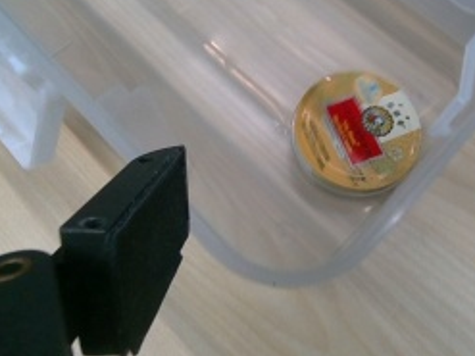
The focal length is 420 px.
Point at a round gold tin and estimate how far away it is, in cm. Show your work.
Position in the image: (356, 133)
Edge pixels: (295, 132), (420, 132)
Size in the image = 420 - 295 = 125 px
Actual size ~ 6.9 cm
Distance from the camera = focal length * actual size / size in the image = 420 * 6.9 / 125 = 23.2 cm
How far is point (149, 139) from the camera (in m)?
0.250
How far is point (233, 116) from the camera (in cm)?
25.9
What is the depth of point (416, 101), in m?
0.270
